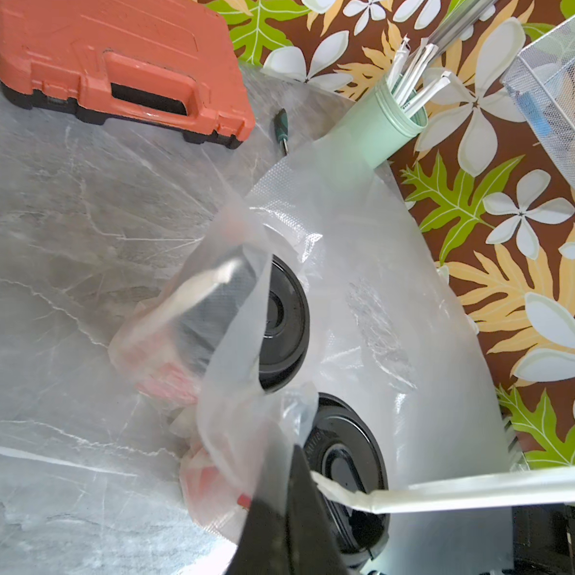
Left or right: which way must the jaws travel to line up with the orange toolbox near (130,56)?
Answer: Left
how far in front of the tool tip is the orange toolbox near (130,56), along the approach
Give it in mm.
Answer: 353 mm
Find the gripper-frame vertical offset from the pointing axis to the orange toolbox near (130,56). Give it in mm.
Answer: Up by 131 mm
